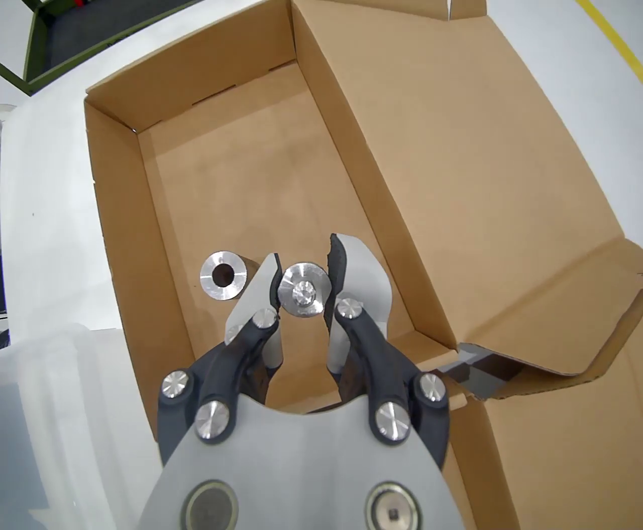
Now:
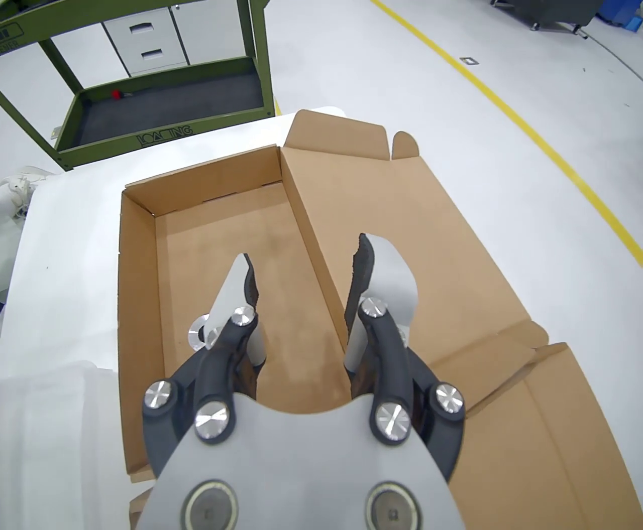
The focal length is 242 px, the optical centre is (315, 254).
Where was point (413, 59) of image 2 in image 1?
out of view
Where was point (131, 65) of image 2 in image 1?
out of view
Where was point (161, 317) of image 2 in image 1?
[168, 258]
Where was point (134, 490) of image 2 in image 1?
hidden
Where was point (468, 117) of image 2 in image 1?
out of view
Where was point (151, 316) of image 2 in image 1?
[155, 258]
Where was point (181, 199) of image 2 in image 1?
[163, 102]
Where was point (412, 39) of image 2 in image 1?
out of view
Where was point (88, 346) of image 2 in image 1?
[95, 296]
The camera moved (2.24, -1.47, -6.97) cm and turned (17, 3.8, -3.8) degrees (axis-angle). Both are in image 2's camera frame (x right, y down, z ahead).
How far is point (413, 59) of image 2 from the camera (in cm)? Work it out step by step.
Same point in image 1: out of view, so can't triangulate
Depth by eye ≈ 167.9 cm
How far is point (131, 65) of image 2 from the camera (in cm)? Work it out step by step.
Same point in image 1: out of view, so can't triangulate
Depth by eye ≈ 122.9 cm
